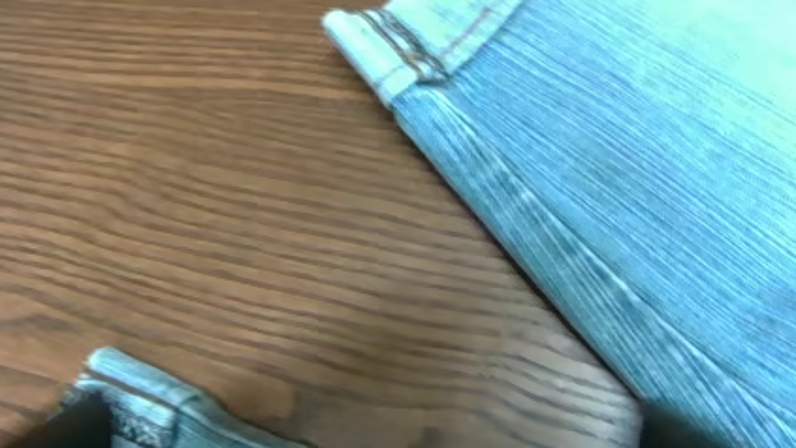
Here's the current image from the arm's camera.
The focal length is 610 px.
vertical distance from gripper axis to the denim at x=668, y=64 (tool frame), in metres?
0.03 up
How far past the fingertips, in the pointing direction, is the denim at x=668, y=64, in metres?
0.11
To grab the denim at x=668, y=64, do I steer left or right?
right
